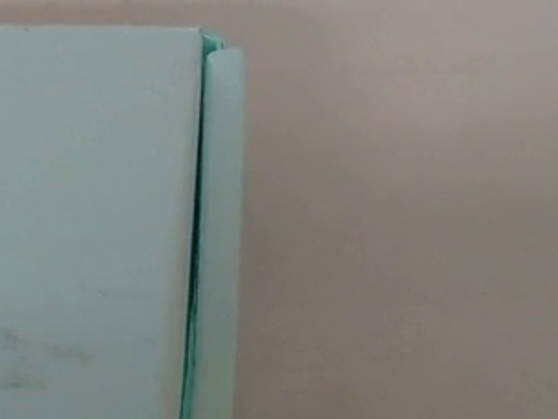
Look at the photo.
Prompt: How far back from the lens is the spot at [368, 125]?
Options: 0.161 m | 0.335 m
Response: 0.161 m

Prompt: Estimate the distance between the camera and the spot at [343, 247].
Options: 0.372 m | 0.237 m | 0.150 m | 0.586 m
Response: 0.150 m

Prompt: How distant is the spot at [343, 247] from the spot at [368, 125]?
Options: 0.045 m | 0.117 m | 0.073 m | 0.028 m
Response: 0.028 m

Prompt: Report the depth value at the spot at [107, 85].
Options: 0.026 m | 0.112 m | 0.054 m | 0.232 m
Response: 0.112 m

